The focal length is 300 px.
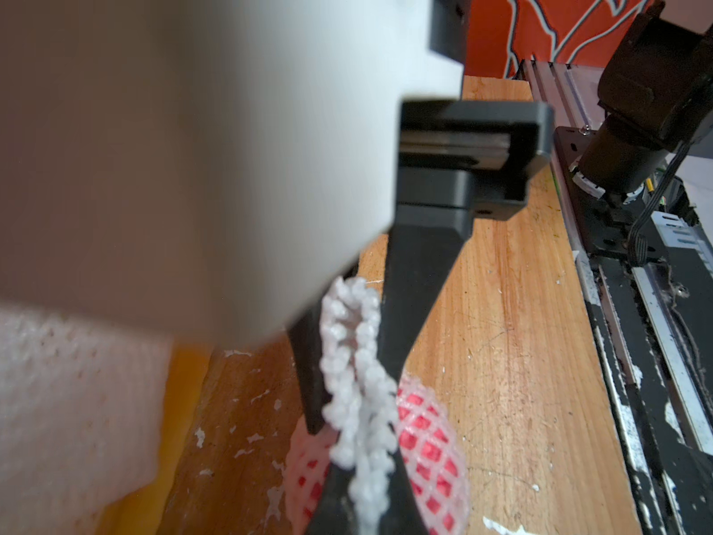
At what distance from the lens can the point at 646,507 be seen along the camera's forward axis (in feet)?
0.540

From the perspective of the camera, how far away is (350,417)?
0.234ft

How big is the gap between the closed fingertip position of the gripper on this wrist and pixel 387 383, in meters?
0.030

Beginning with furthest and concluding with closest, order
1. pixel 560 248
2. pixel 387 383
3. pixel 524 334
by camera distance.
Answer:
pixel 560 248, pixel 524 334, pixel 387 383

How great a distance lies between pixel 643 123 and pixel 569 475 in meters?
0.247

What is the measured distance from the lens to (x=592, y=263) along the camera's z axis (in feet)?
0.796

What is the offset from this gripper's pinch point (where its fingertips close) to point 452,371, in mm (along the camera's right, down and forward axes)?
(60, 16, 100)

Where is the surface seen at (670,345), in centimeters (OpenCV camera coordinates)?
(23.1, 5.4, 21.1)

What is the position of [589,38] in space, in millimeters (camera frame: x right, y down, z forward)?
(329, -303, 399)

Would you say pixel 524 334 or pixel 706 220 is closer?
pixel 524 334

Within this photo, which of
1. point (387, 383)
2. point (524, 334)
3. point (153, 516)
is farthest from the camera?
point (524, 334)

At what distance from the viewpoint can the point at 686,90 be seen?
19.6 centimetres

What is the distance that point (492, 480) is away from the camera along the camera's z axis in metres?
0.168

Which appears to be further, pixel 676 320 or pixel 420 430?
pixel 676 320

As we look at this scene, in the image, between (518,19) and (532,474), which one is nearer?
(532,474)

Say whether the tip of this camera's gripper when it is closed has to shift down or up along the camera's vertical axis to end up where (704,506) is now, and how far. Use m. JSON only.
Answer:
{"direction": "down", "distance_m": 0.080}

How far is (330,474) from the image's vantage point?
70 mm

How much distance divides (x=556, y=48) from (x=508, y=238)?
351 millimetres

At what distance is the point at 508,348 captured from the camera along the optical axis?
0.672ft

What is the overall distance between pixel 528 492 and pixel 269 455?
14.6cm

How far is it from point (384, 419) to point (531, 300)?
20.0cm

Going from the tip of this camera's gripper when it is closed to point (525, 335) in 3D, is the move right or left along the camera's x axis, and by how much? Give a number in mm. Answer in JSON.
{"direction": "right", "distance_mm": 116}

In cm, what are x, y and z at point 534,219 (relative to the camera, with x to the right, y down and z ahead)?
(16.1, -4.1, 26.3)

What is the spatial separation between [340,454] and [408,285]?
0.138ft

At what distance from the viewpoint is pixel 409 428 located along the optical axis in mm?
81

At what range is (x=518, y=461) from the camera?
0.173 metres
